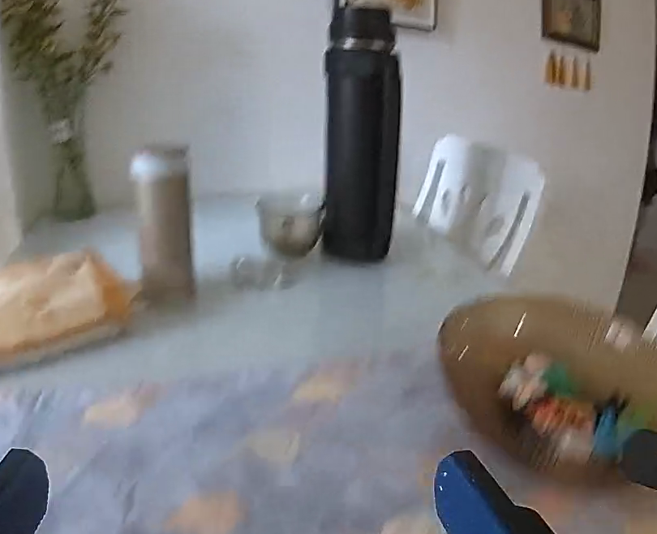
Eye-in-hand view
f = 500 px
Input: Checking: how far is the spot at pixel (126, 426) from my camera right now? Reply in plain English.
Output: The camera is 38.3 cm from the spot at pixel (126, 426).
Input: Is the spot at pixel (80, 414) set back farther from the camera than the spot at pixel (240, 510)? (Y/N)
Output: Y.
Input: What's the z-distance of the spot at pixel (641, 515) from the camera? Reply in plain English.
Output: Roughly 31.5 cm from the viewpoint.
Input: Give me the depth of the spot at pixel (542, 45). Reply in plain English.
Output: About 124.7 cm.
Input: Estimate, in the real 3D scene, the distance from the spot at pixel (251, 109) to the spot at pixel (641, 515). Reply in plain English.
Output: 103.6 cm
Input: The spot at pixel (251, 109) — depth? Reply in plain English.
Output: 107.9 cm, roughly.
Input: Depth estimate for the spot at pixel (154, 222), please. Reply in plain English.
Output: The spot at pixel (154, 222) sits about 55.6 cm away.
